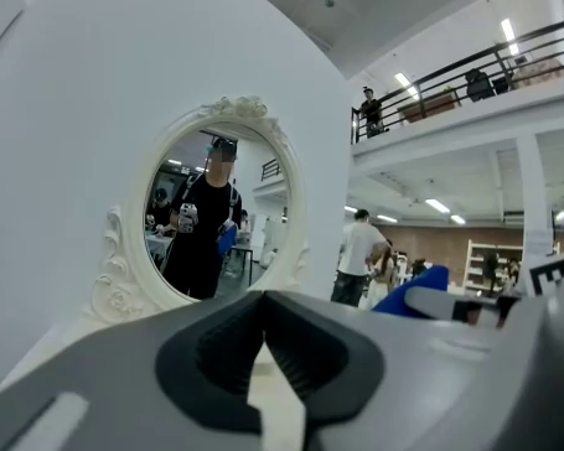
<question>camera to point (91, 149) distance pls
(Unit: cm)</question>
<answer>Approximately 32.4 cm.</answer>
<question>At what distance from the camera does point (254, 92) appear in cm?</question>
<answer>Approximately 55.0 cm.</answer>
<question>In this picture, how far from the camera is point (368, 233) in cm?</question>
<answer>Approximately 218.8 cm.</answer>
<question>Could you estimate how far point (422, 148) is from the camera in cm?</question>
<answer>Approximately 205.1 cm.</answer>
